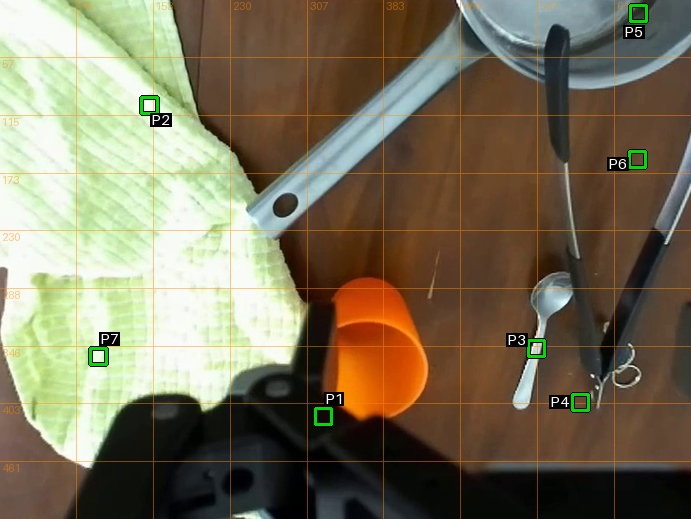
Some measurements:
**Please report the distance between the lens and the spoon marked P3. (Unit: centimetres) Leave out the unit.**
48.0

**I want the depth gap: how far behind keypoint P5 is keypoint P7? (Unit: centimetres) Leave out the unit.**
11.0

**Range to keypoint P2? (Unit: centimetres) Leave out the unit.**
40.2

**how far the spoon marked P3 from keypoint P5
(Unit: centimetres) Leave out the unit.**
24.7

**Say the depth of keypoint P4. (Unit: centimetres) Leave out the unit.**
50.4

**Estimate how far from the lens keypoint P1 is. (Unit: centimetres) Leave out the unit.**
10.7

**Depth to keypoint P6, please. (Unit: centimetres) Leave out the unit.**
41.9

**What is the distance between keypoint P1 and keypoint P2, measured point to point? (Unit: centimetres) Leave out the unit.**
34.1

